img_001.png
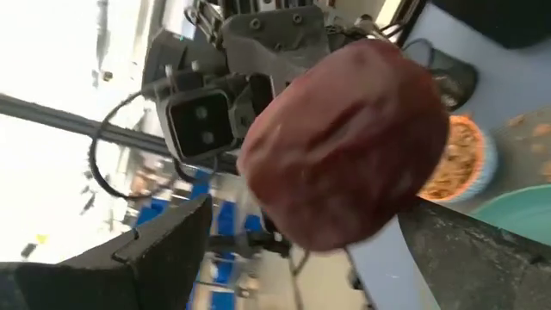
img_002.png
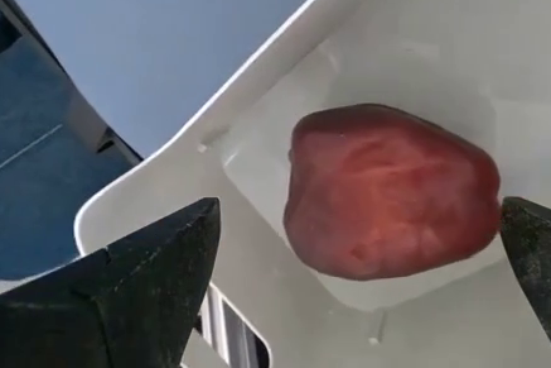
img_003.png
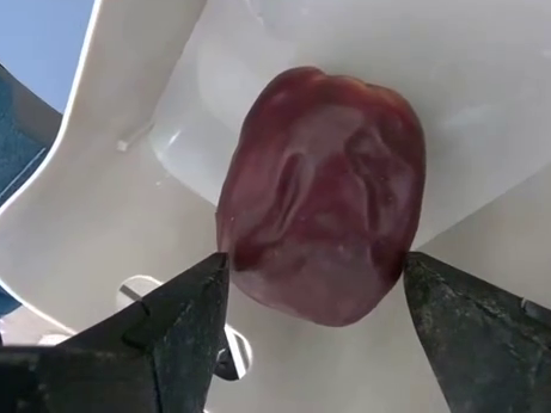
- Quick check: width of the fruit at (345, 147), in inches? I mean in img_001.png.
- 2.8 inches.
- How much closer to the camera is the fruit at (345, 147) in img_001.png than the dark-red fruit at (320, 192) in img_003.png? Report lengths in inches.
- 0.9 inches.
